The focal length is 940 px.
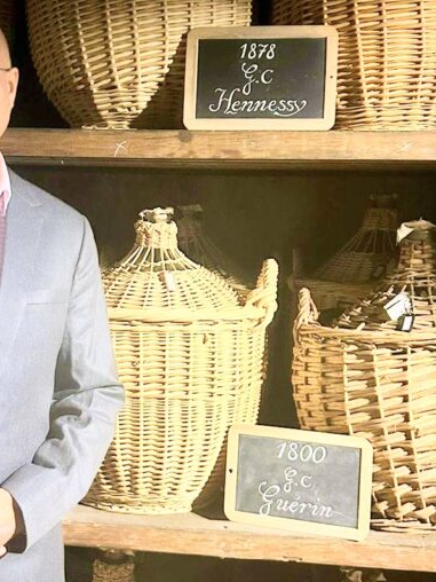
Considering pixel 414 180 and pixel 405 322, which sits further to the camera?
pixel 414 180

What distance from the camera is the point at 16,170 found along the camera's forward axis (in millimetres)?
1702

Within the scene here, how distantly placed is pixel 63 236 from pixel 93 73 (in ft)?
0.99

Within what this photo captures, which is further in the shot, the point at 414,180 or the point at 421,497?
the point at 414,180

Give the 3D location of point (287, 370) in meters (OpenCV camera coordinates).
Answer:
(0.12, 0.14, 1.69)

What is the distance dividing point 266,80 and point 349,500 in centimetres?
63

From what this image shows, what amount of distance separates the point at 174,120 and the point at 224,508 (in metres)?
0.60

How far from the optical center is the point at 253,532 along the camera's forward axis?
1.41 meters

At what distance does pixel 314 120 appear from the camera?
1.37 m

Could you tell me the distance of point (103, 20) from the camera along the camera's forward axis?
4.55 feet

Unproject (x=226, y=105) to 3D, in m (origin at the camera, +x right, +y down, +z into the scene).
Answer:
(0.01, -0.27, 1.38)

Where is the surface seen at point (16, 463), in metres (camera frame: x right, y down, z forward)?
(-0.26, 0.22, 1.21)

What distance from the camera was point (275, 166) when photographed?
1634 mm

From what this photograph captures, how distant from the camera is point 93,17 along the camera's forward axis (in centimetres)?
139

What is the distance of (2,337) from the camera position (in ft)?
3.85

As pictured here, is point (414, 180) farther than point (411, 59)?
Yes

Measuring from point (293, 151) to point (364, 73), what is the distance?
0.51ft

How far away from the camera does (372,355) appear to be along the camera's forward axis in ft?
4.56

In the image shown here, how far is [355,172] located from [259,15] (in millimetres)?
337

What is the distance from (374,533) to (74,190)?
81 centimetres

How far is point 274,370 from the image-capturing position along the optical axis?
1.71 metres
